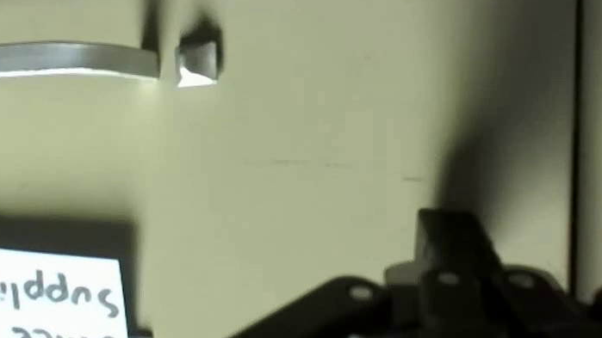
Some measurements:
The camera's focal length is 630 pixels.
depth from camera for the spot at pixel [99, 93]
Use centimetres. approximately 21.8 centimetres
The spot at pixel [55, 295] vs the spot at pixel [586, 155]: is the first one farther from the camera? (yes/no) yes
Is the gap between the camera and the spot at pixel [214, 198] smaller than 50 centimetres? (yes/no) yes
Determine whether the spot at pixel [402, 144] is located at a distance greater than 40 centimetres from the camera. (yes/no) no
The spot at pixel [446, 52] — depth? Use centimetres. approximately 17.7 centimetres
